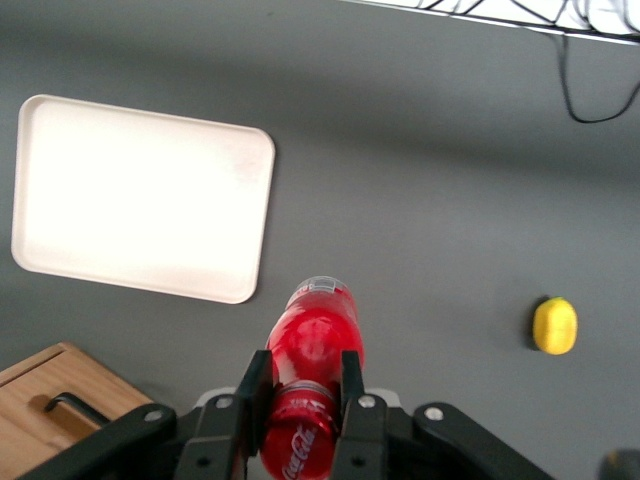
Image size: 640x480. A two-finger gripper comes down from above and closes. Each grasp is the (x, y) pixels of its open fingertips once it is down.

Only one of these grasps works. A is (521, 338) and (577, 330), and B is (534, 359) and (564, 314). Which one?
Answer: A

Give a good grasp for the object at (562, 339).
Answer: [[539, 350], [570, 301]]

